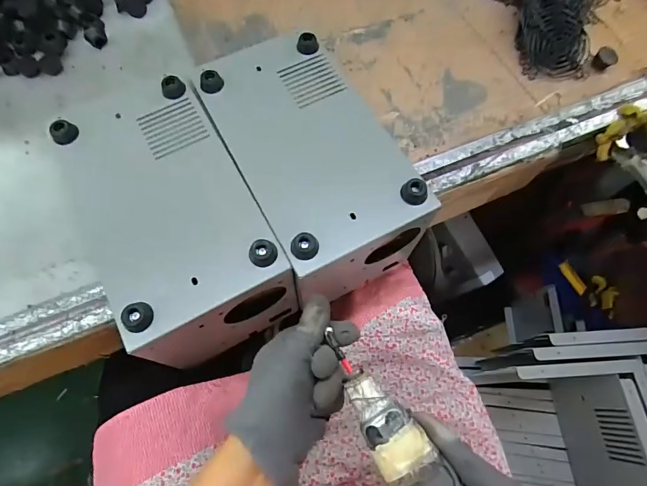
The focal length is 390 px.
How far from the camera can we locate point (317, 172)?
396mm

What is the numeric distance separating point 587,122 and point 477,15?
18.8cm

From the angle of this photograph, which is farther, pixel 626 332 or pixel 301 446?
pixel 626 332

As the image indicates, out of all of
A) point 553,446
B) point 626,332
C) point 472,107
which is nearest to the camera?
point 472,107

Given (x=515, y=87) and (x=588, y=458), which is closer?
(x=515, y=87)

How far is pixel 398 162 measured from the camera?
0.393 metres

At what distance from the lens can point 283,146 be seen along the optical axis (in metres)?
0.401

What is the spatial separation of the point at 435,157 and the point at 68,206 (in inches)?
14.98

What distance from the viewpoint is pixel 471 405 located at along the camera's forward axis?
1.368ft

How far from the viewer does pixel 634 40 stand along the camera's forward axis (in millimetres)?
468

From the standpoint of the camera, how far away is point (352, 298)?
0.501m

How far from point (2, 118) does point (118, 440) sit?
1.226 ft

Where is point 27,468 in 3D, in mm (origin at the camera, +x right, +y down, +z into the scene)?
(-815, 619, 1043)

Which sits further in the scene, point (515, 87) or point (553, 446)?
point (553, 446)

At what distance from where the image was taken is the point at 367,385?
0.980 feet

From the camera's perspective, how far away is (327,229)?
1.216 feet

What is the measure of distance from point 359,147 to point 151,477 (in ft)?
1.289

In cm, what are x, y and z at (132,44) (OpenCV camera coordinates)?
(-23.1, -24.0, 46.1)

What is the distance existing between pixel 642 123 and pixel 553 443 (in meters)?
0.463

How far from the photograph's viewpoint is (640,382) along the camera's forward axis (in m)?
0.475

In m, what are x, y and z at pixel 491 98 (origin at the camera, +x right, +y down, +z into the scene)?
(0.190, -0.164, 0.447)

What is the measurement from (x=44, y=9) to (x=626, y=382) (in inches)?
32.07

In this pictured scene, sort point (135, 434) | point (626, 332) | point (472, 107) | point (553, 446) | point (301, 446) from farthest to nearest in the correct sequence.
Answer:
point (553, 446) → point (626, 332) → point (472, 107) → point (135, 434) → point (301, 446)
